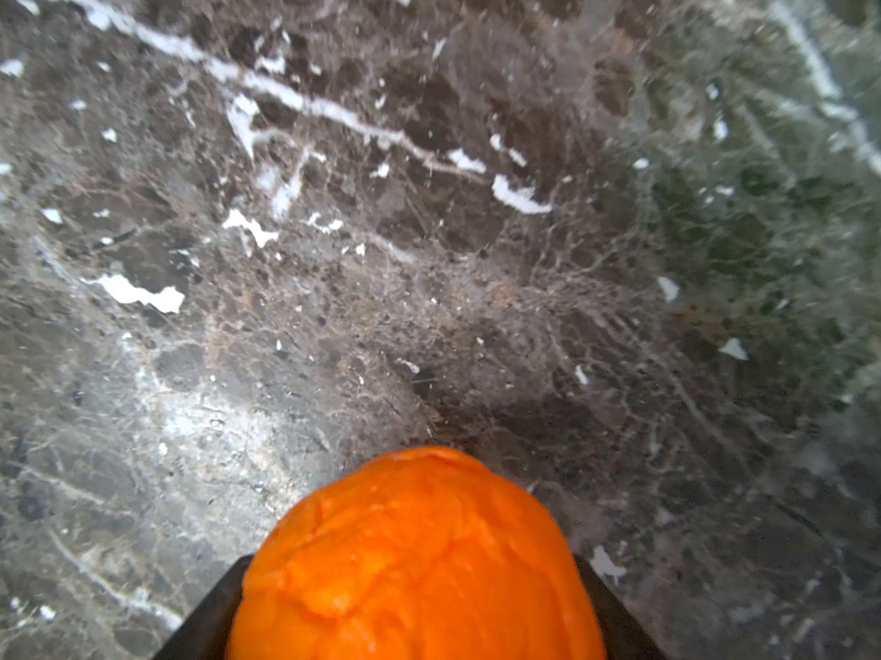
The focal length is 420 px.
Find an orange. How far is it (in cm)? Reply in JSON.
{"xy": [416, 591], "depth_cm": 6.0}
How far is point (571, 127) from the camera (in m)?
0.145
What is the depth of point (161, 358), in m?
0.145
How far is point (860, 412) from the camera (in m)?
0.136
